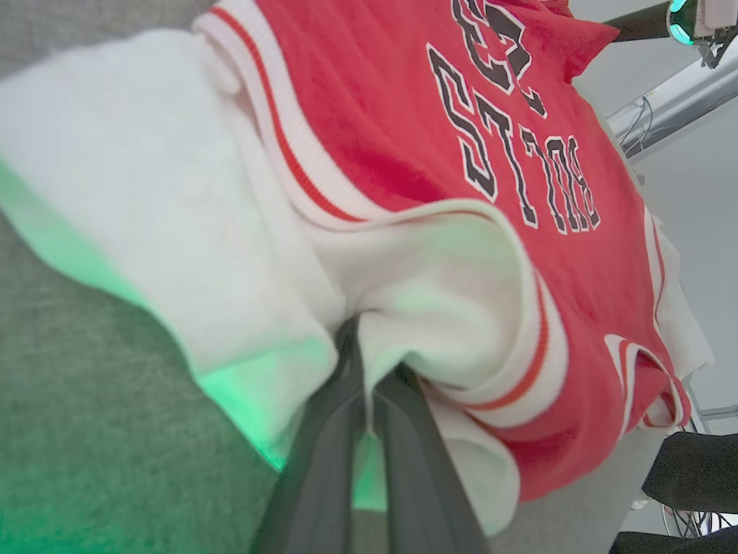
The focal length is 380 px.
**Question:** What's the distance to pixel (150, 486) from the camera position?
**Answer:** Approximately 6.5 cm.

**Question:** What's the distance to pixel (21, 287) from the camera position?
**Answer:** Approximately 6.1 cm.

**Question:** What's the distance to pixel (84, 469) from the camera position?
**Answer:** Approximately 6.0 cm.

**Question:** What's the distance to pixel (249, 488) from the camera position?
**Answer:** Approximately 7.4 cm.

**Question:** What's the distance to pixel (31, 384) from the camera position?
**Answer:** Approximately 5.9 cm.

